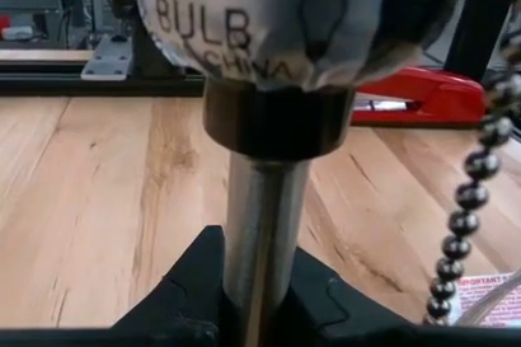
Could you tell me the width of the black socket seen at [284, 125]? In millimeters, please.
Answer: 10 millimeters.
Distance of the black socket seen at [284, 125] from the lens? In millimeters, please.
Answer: 59 millimeters.
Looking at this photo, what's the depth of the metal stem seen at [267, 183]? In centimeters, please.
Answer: 6.3 centimeters.
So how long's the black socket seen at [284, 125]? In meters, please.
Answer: 0.022 meters.
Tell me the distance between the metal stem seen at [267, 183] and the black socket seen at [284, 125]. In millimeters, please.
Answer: 10 millimeters.
